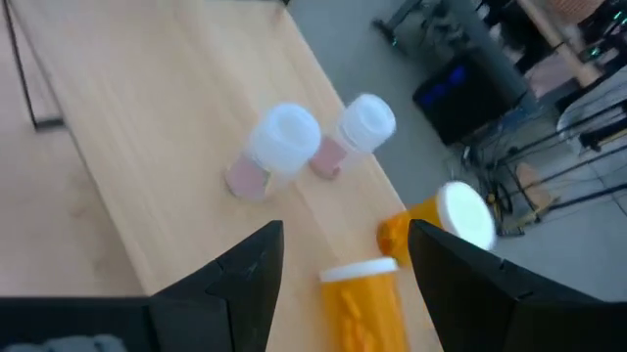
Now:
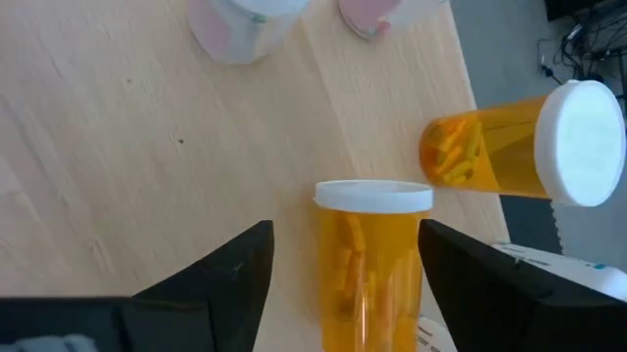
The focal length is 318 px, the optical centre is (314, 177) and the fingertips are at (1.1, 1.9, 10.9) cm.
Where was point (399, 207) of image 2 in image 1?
[377, 267]
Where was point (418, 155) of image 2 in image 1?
[378, 246]
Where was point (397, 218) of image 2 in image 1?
[377, 277]
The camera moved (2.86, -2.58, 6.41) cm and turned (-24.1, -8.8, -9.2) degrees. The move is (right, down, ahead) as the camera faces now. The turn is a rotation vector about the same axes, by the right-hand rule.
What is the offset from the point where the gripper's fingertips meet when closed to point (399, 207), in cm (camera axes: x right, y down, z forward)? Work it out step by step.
In image 1: (377, 267)
Lens distortion: small
Corrected for the turn = (377, 267) rotated by (24.1, 8.8, 9.2) degrees = (422, 145)
Parallax in y = 145 - 207 = -62 px
Pixels from centre = 145 - 177 = -32 px
Depth = (focal length · move down - pixels from centre · move ahead) / parallax = (318 · (-2.58) - (-32) · 6.41) / (-62) = (-820.44 - (-205.12)) / (-62) = -615.32 / (-62) = 9.9 cm
Right of the camera = (x - centre x) · depth / focal length = (399 - 314) · 9.9 / 318 = 2.6 cm
Down from the camera = (y - centre y) · depth / focal length = (207 - 177) · 9.9 / 318 = 0.9 cm
From the fingertips = (right, down, depth) - fingertips = (2.6, 0.9, 9.9) - (1.1, 1.9, 10.9) = (1.5, -1.0, -1.0) cm
If I closed now, would that point be between the fingertips? maybe
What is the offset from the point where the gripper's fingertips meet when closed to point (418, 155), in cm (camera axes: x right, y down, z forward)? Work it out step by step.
In image 1: (378, 246)
Lens distortion: small
Corrected for the turn = (378, 246) rotated by (24.1, 8.8, 9.2) degrees = (429, 125)
Parallax in y = 125 - 155 = -30 px
Pixels from centre = 125 - 177 = -52 px
Depth = (focal length · move down - pixels from centre · move ahead) / parallax = (318 · (-2.58) - (-52) · 6.41) / (-30) = (-820.44 - (-333.32)) / (-30) = -487.12 / (-30) = 16.2 cm
Right of the camera = (x - centre x) · depth / focal length = (418 - 314) · 16.2 / 318 = 5.3 cm
Down from the camera = (y - centre y) · depth / focal length = (155 - 177) · 16.2 / 318 = -1.1 cm
From the fingertips = (right, down, depth) - fingertips = (5.3, -1.1, 16.2) - (1.1, 1.9, 10.9) = (4.2, -3.0, 5.3) cm
If I closed now, would that point be between the fingertips? no
